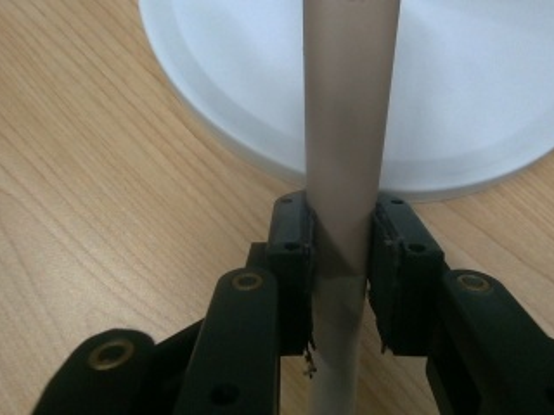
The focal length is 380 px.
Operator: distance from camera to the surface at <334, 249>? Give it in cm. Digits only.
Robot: 9.0
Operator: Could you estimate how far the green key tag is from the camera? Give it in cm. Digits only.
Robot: green key tag not visible
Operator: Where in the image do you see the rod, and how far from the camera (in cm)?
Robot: <348, 113>, 7.4 centimeters
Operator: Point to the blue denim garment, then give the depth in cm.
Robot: not found
